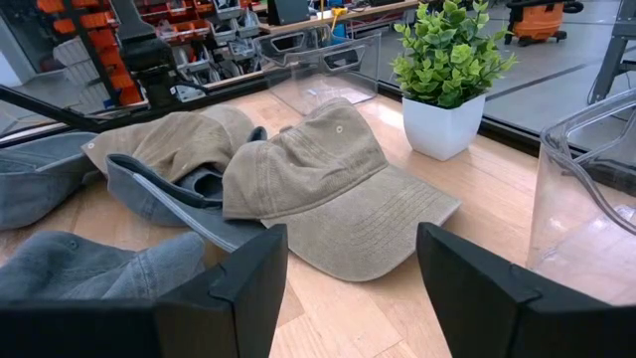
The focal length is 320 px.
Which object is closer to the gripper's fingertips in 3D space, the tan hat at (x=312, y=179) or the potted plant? The tan hat
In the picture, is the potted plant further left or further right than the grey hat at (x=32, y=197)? Right
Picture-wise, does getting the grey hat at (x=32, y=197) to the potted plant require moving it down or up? Up
